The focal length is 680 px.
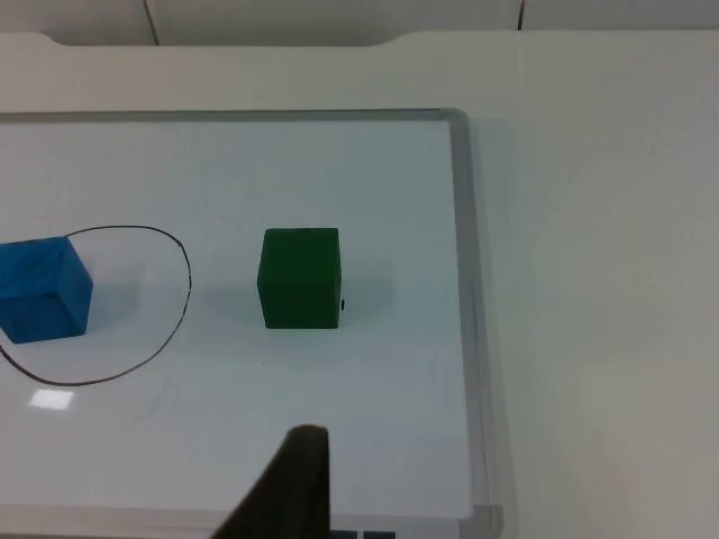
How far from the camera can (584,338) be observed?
0.45 metres

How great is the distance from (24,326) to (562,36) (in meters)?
0.55

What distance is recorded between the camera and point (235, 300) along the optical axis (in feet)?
1.58

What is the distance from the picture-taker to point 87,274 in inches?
19.05

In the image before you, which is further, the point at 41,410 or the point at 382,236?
the point at 382,236

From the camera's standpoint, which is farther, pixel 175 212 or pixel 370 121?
pixel 370 121

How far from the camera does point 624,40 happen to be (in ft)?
2.19

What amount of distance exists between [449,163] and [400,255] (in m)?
0.11

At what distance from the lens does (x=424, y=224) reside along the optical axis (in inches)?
20.46

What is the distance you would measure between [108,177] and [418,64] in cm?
30.7

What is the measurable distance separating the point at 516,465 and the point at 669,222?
0.23m

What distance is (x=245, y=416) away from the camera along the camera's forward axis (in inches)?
16.57

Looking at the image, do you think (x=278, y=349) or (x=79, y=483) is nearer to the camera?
(x=79, y=483)

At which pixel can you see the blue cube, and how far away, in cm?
[44, 288], 43.0 cm

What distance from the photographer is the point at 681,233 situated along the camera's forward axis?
0.50 meters

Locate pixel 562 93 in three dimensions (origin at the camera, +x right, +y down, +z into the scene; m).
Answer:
(0.183, -0.176, 0.619)

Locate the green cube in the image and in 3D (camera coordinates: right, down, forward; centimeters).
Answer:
[300, 279], at (-3.6, -0.6, 42.2)

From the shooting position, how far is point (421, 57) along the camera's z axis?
2.204 feet

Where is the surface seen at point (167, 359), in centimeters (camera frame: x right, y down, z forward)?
(-12.6, 4.7, 45.2)
